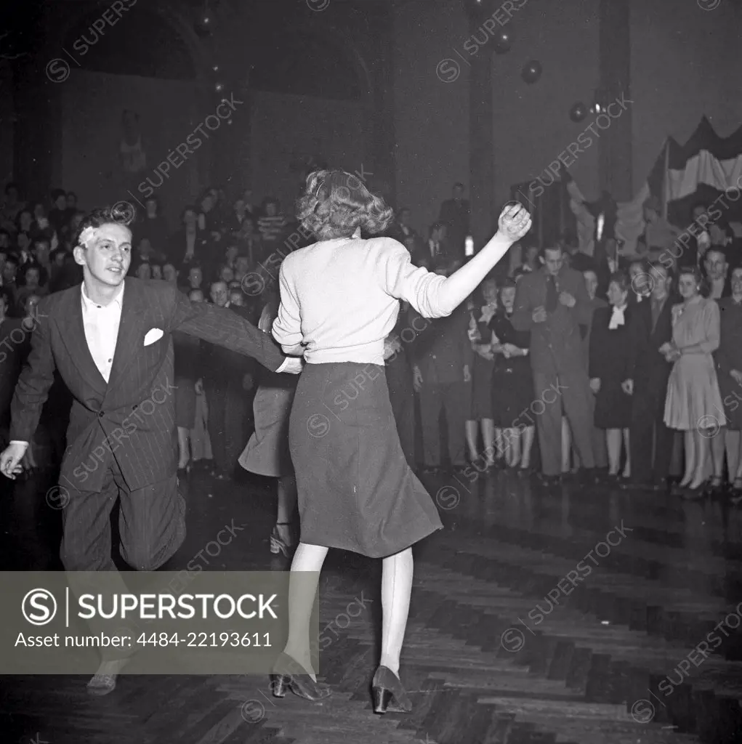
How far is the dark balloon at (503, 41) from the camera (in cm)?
1125.8
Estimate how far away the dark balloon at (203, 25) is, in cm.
1221.1
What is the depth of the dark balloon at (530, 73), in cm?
1114.8
